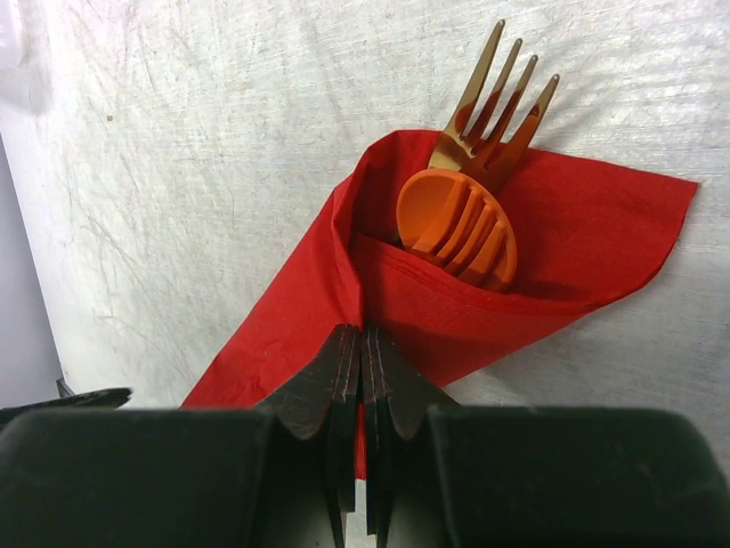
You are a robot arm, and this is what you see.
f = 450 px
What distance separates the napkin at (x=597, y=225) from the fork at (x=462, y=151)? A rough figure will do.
4 cm
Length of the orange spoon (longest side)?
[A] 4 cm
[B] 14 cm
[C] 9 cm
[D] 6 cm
[A] 4 cm
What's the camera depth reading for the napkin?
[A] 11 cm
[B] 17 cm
[A] 11 cm
